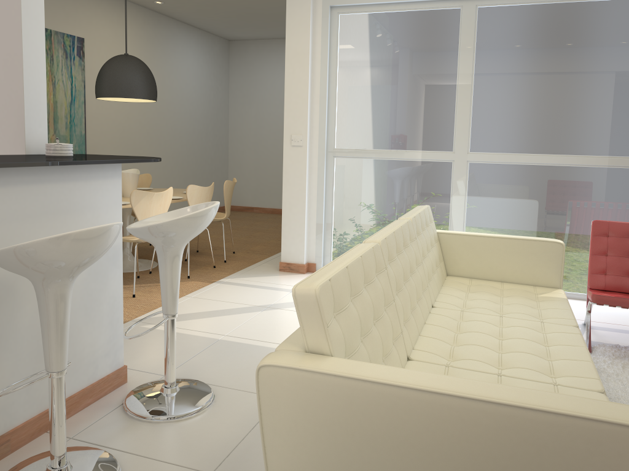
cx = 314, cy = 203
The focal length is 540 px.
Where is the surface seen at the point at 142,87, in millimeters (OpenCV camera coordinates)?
(-1674, -1134, 5304)

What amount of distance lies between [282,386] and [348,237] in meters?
4.10

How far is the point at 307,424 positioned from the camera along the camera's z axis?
1397mm

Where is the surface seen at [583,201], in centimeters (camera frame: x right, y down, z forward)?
(235, -2, 475)

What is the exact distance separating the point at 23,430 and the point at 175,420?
0.64 m

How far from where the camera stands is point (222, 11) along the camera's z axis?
7930mm

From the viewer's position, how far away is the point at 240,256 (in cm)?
632

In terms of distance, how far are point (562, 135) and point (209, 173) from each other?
6432 millimetres

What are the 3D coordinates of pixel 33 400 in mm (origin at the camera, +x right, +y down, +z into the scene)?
(-1221, 856, 2362)

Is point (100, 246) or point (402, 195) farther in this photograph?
point (402, 195)

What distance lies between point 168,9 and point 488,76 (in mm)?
5004

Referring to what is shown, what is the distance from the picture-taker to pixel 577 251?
480 centimetres

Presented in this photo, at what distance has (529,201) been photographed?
193 inches

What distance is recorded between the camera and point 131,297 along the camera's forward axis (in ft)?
14.9

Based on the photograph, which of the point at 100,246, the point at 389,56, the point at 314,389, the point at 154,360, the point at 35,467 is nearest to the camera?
the point at 314,389

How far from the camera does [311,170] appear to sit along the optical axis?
18.0ft

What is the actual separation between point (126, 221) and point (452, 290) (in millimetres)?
3617

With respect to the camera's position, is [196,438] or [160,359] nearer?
[196,438]

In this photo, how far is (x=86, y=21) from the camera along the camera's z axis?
22.0ft

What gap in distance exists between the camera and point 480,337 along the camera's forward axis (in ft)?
8.21

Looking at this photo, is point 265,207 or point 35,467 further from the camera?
point 265,207

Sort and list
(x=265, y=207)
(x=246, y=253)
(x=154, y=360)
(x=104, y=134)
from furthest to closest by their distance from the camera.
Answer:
(x=265, y=207) → (x=104, y=134) → (x=246, y=253) → (x=154, y=360)

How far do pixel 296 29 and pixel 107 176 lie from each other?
3140mm
